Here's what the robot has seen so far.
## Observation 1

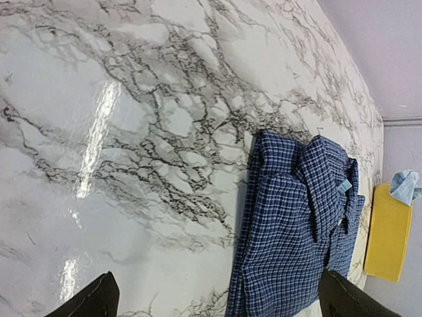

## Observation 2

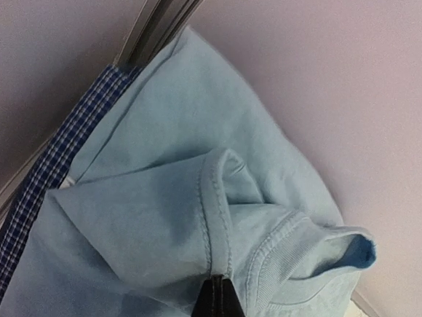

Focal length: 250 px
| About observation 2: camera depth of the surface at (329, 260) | 17 cm |
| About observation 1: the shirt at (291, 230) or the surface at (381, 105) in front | the shirt at (291, 230) |
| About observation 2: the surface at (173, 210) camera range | 10 cm |
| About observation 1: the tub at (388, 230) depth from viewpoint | 54 cm |
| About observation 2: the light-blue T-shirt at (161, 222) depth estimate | 10 cm |
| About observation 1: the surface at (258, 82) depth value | 24 cm |
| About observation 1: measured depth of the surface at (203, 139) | 20 cm |
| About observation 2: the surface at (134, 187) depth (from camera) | 11 cm |
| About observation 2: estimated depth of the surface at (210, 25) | 18 cm |
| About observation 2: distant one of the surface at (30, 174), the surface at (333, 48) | the surface at (333, 48) |
